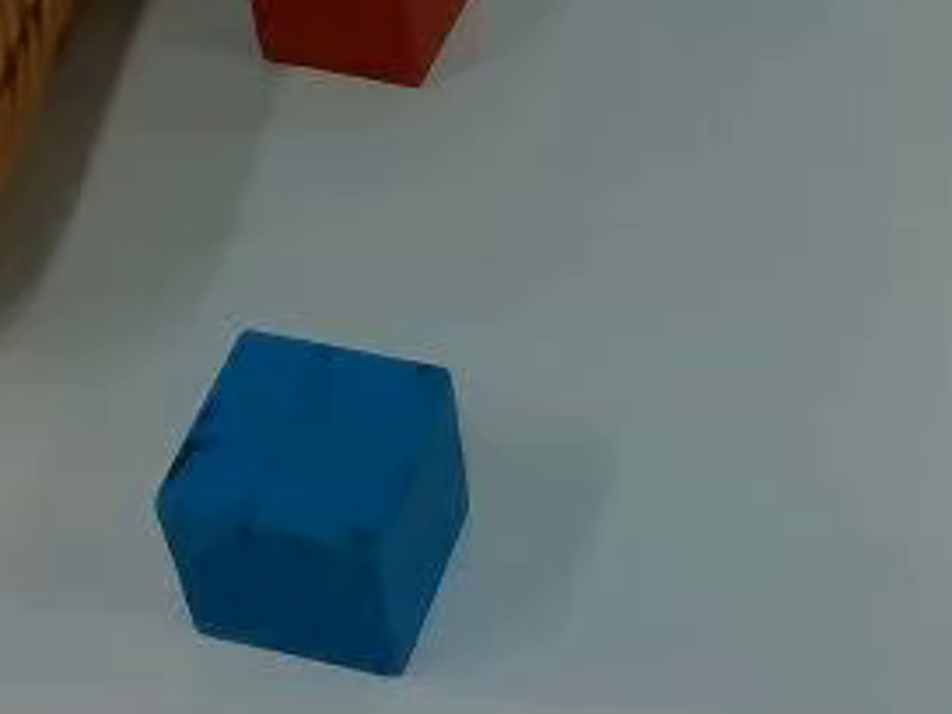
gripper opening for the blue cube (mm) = 65
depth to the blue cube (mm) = 430
